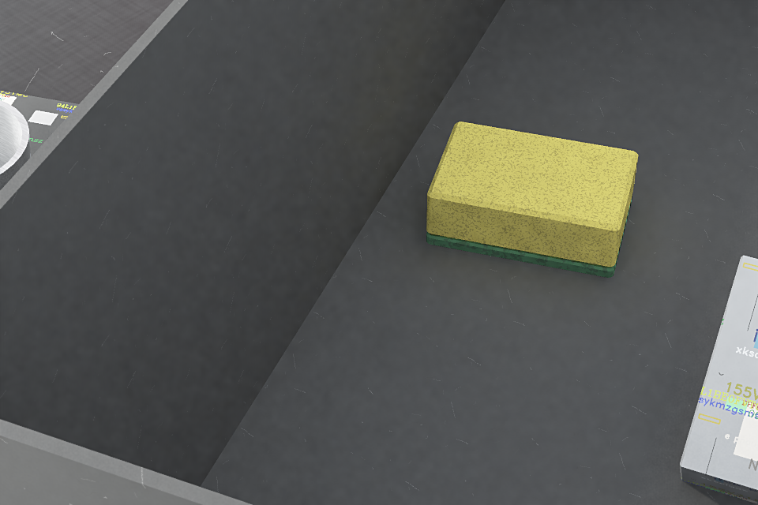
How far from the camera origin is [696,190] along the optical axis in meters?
0.756

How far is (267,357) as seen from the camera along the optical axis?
2.155 ft

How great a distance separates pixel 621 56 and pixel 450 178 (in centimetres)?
17.7

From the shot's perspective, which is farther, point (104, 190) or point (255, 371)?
point (255, 371)

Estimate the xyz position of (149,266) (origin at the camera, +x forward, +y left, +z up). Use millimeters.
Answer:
(520, 79, -5)

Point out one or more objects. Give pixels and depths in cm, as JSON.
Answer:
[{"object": "sponge", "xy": [531, 198], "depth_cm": 70.2}]

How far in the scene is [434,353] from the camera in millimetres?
675

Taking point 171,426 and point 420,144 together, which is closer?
point 171,426

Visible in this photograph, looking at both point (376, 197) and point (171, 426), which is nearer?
point (171, 426)

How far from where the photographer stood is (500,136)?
28.98 inches

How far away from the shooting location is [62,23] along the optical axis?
2.853 feet

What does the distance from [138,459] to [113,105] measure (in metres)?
0.151

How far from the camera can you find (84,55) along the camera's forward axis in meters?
0.846

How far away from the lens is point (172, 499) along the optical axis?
13.71 inches

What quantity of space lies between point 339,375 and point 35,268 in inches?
9.45

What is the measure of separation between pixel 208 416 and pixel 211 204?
99 millimetres

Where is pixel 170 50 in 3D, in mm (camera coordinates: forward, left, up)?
(492, 67, 66)

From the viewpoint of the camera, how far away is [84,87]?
82.5cm
